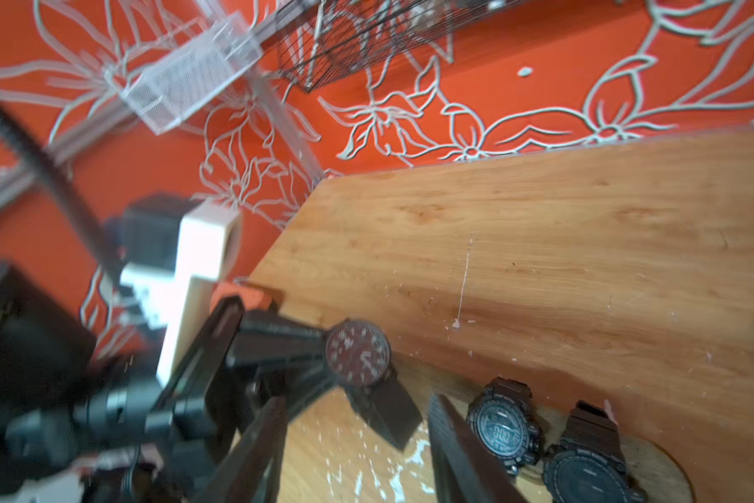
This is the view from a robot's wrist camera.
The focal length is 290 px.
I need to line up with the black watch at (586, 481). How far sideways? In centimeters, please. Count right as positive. 15.1
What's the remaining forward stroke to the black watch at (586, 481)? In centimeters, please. 4.4
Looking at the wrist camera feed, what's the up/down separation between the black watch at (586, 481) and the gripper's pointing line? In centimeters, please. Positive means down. 12.5
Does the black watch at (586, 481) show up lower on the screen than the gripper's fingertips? yes
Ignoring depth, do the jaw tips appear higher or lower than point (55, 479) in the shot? higher
